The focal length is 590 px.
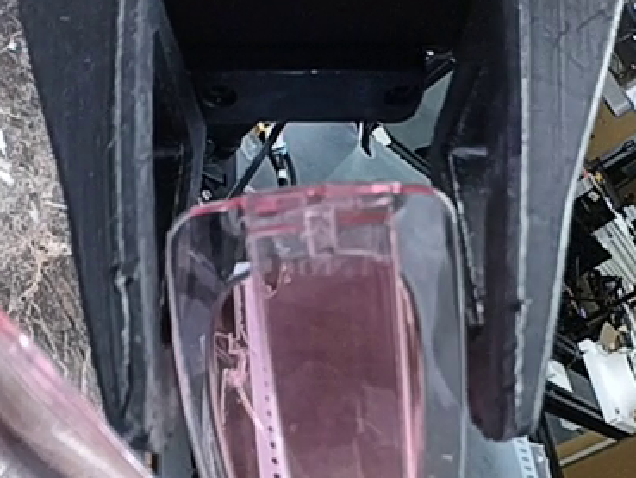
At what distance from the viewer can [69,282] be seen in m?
0.322

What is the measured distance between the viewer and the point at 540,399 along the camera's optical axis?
73 millimetres

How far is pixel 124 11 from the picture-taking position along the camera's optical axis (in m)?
0.073

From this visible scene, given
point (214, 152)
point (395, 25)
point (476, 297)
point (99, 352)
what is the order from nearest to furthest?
point (99, 352), point (476, 297), point (395, 25), point (214, 152)

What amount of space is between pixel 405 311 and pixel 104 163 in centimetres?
4.5

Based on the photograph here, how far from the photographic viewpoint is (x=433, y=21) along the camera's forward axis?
11.0cm

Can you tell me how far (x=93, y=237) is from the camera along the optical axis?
72mm

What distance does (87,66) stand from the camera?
0.238 ft

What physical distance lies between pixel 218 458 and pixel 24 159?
0.320 m

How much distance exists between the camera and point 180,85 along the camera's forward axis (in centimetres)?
10.9

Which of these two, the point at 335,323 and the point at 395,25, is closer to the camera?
the point at 335,323

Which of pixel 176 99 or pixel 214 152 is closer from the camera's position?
pixel 176 99

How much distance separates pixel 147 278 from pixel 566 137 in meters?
0.058

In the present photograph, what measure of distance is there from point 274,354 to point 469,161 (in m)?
0.054

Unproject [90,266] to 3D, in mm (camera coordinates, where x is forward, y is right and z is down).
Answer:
(71, -29, 3)

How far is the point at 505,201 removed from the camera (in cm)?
7.5

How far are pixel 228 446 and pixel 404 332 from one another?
3.1cm

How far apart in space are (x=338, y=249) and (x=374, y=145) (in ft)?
2.298

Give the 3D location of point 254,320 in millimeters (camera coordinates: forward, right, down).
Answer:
(81, -9, 11)

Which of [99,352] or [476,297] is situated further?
[476,297]

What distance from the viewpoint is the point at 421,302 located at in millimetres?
82

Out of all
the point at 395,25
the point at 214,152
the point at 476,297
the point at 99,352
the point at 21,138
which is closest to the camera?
the point at 99,352

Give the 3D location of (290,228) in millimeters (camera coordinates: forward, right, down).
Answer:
(81, -4, -1)
